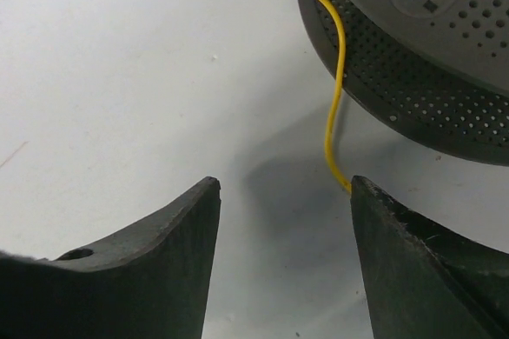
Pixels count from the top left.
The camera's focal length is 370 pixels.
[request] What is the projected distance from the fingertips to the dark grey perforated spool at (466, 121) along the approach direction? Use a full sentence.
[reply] For the fingertips to be even with the dark grey perforated spool at (466, 121), the arm must advance 1.1 in.
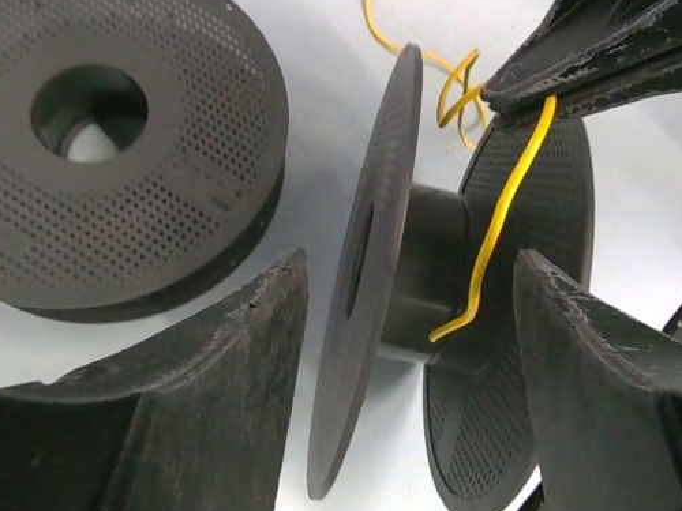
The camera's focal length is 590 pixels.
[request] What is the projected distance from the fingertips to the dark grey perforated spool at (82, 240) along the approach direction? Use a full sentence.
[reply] For the fingertips to be even with the dark grey perforated spool at (82, 240), the arm must advance 3.0 in.
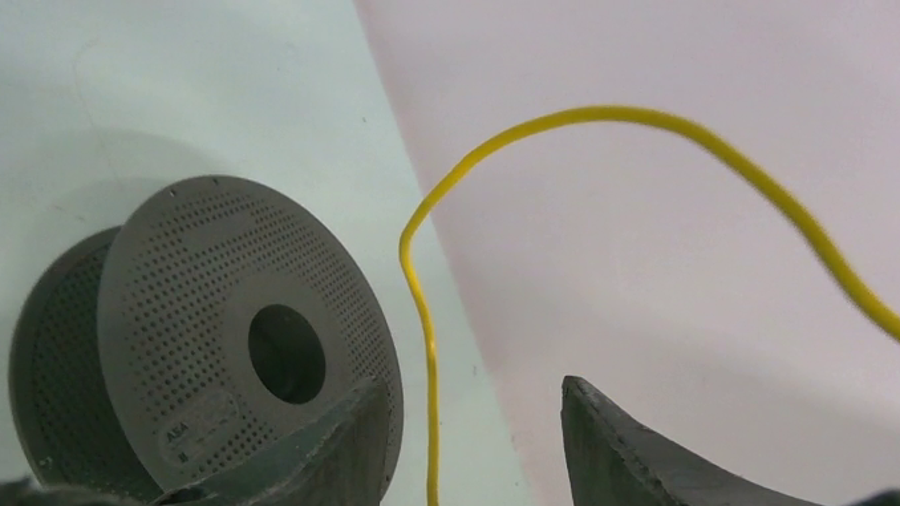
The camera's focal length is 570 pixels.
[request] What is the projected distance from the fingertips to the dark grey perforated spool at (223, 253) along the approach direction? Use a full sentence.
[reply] For the fingertips to be even with the dark grey perforated spool at (223, 253), the arm must advance 4.7 in.
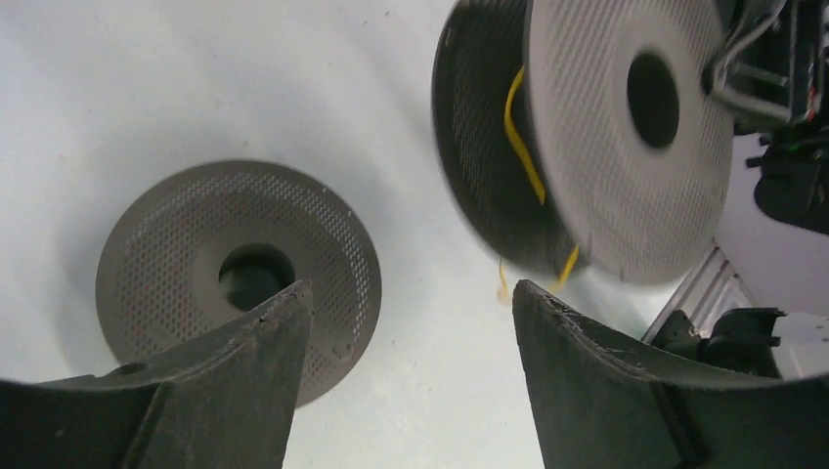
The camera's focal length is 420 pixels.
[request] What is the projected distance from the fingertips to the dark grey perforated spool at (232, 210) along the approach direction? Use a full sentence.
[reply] For the fingertips to be even with the dark grey perforated spool at (232, 210), the arm must advance 5.6 in.
